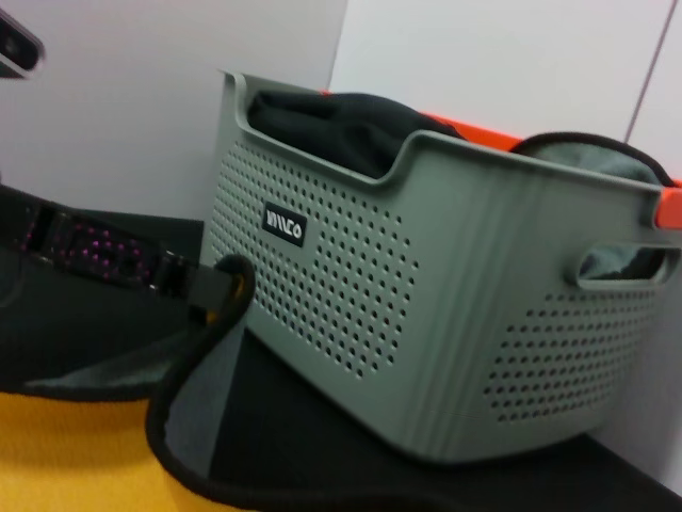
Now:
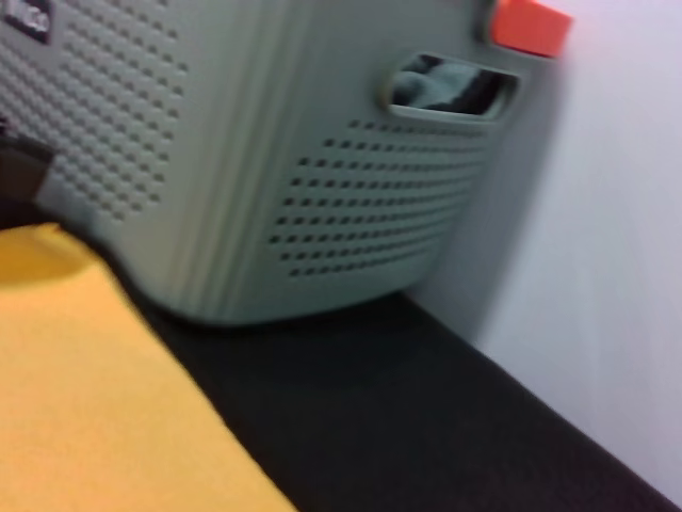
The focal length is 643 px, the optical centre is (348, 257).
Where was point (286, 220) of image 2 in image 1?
[495, 375]
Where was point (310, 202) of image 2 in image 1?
[515, 360]
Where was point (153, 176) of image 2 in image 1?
[391, 342]
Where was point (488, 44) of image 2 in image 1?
[653, 228]
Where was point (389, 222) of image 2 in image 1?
[576, 372]
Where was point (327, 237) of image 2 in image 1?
[527, 387]
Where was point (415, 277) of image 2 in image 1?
[598, 421]
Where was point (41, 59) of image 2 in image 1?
[294, 256]
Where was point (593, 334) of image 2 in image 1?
out of view
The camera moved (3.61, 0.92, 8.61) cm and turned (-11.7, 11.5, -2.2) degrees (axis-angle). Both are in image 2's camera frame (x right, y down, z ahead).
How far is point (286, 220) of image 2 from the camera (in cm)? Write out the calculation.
Same point in image 1: (495, 375)
Lens distortion: small
Without the rotation = (495, 375) rotated by (11.7, -11.5, 2.2) degrees = (360, 244)
Shift in x = 360 - 286 = 74 px
Pixels from centre = 360 - 348 = 12 px
Depth = (focal length * move right - pixels from centre * move ahead) / shift = (643 * 3.61 - 12 * 8.61) / 74 = (2321.23 - 103.32) / 74 = 2217.91 / 74 = 30.0 cm
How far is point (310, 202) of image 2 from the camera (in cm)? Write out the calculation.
Same point in image 1: (515, 360)
Lens distortion: small
Without the rotation = (515, 360) rotated by (11.7, -11.5, 2.2) degrees = (379, 230)
Shift in x = 379 - 310 = 69 px
Pixels from centre = 379 - 348 = 31 px
Depth = (focal length * move right - pixels from centre * move ahead) / shift = (643 * 3.61 - 31 * 8.61) / 69 = (2321.23 - 266.91) / 69 = 2054.32 / 69 = 29.8 cm
